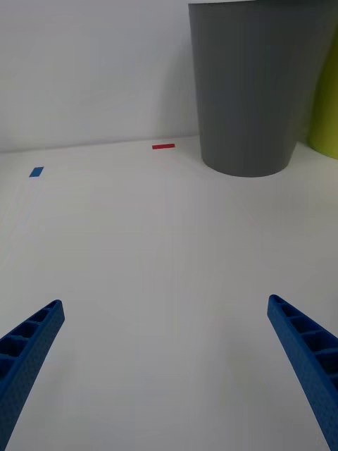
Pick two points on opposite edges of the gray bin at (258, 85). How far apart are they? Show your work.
True span ≈ 17.2 cm
Edges: (195, 88), (315, 88)
Apparent span = 315 − 195 = 120 px
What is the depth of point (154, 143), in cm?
58.8
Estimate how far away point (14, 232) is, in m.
0.366
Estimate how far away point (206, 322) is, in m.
0.253
